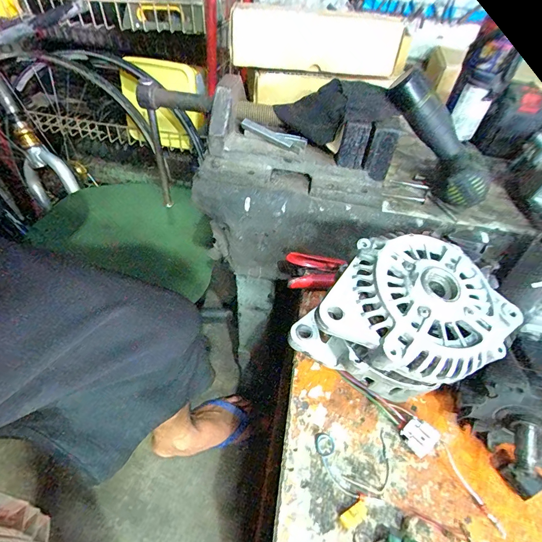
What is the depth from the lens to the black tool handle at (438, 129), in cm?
43.7
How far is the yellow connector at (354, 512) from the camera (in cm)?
27.2
